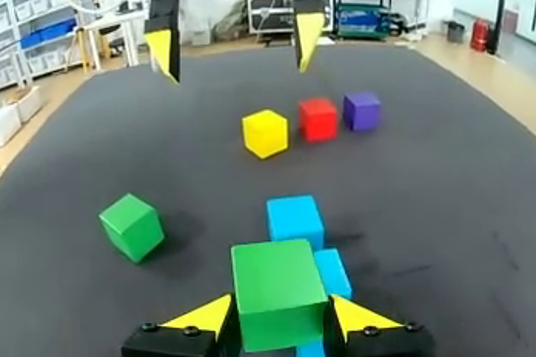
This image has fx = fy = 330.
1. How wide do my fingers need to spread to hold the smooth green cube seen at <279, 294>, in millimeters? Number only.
28
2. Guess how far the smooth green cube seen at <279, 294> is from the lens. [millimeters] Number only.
95
